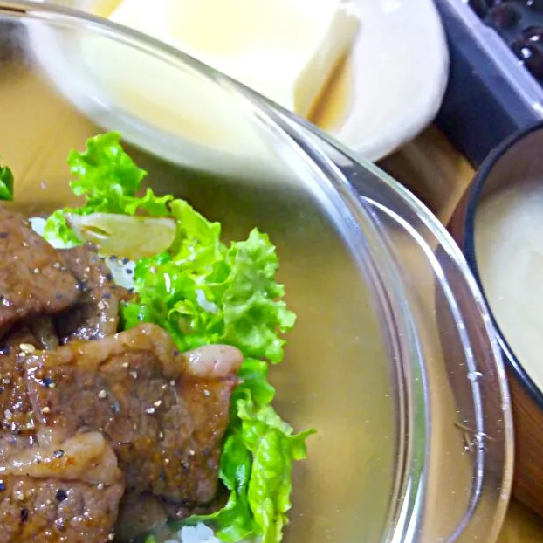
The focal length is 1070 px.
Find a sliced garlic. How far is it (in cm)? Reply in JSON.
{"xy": [124, 234], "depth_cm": 30.3}
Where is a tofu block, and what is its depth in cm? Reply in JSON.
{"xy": [244, 12], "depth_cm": 35.8}
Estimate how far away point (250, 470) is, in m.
0.28
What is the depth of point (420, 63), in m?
0.35
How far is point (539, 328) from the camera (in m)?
0.33
